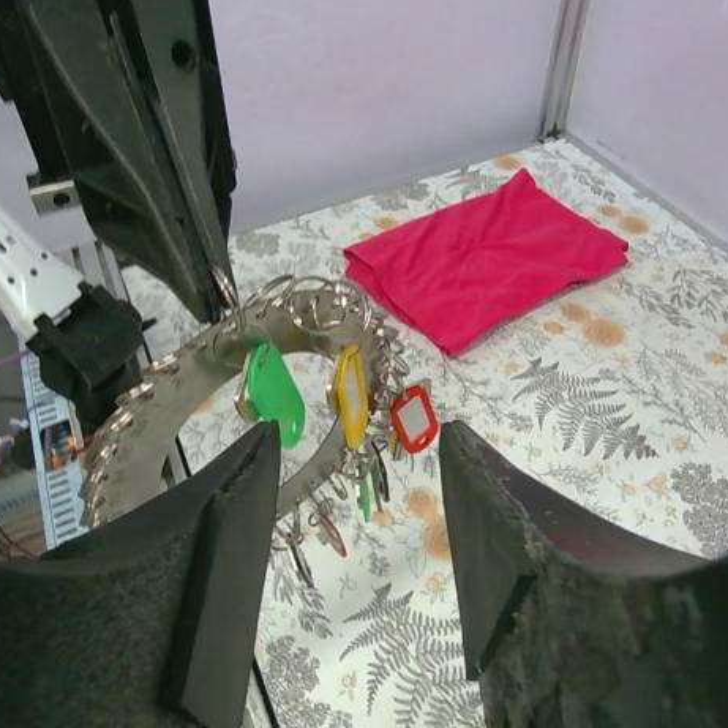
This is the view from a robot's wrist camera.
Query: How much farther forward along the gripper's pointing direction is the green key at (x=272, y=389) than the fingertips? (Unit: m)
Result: 0.044 m
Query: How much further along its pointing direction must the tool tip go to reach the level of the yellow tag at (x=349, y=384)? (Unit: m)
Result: 0.060 m
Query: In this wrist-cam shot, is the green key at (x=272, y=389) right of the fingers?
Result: nope
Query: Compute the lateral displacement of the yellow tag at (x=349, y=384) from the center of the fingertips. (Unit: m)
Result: left by 0.005 m
